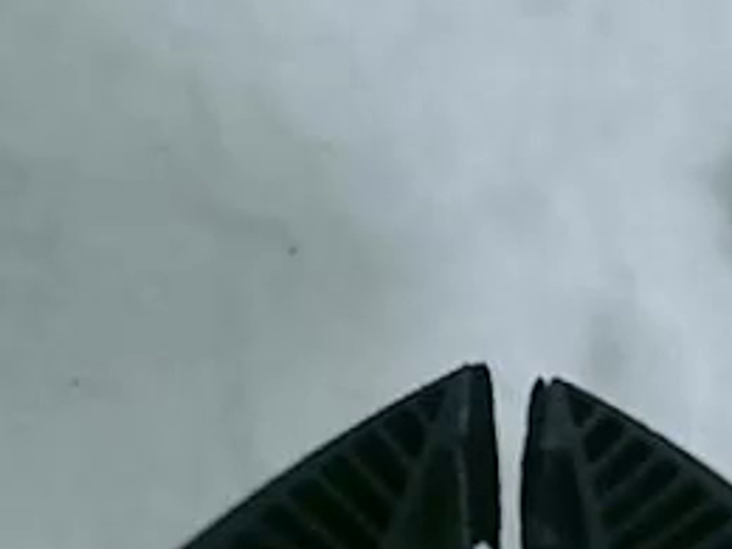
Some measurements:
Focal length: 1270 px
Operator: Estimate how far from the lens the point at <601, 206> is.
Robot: 145 millimetres
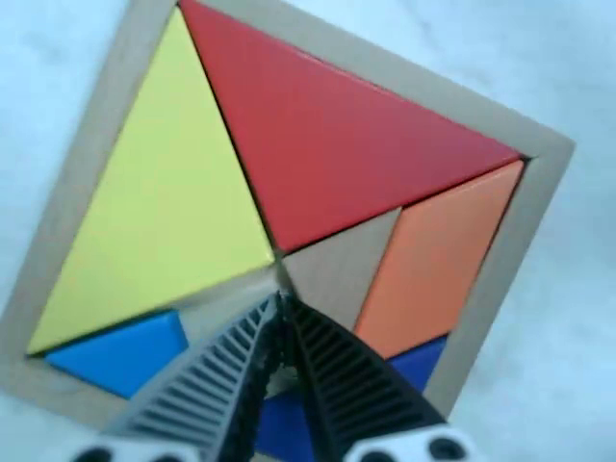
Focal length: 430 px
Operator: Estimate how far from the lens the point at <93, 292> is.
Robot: 123 millimetres
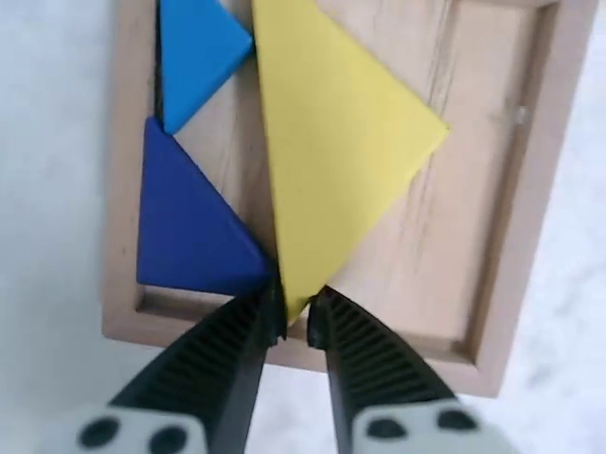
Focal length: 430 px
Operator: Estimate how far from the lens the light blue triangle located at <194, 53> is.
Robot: 118 millimetres
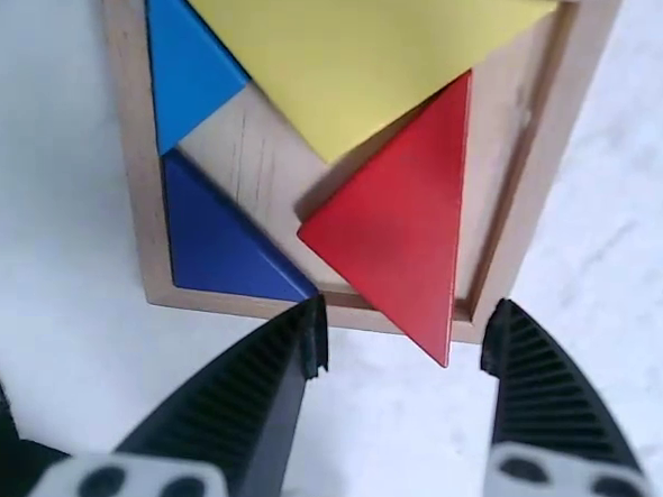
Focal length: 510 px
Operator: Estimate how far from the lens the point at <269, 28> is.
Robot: 126 millimetres
